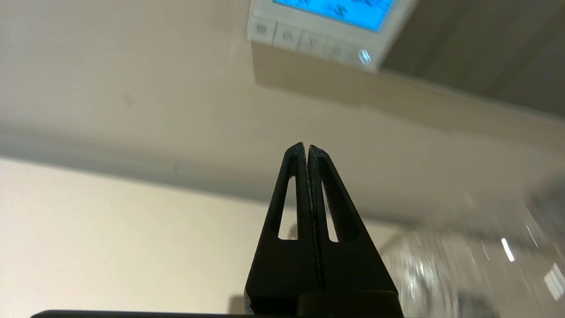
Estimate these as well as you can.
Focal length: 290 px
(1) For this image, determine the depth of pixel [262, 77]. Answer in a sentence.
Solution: The camera is 8.8 inches from pixel [262, 77].
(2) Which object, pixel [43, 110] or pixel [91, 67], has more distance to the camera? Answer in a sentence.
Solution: I'd go with pixel [43, 110].
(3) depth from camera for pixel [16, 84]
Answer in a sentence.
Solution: It's about 9.4 inches away.
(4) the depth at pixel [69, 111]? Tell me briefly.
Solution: Maybe 10.3 inches.
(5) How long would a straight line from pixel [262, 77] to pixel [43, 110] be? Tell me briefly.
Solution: approx 8.3 inches
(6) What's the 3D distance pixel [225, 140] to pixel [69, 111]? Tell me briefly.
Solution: Estimated: 5.6 inches.
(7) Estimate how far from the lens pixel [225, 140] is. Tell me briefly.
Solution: Roughly 11.0 inches.
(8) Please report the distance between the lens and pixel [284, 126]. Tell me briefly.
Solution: 10.3 inches from the camera.
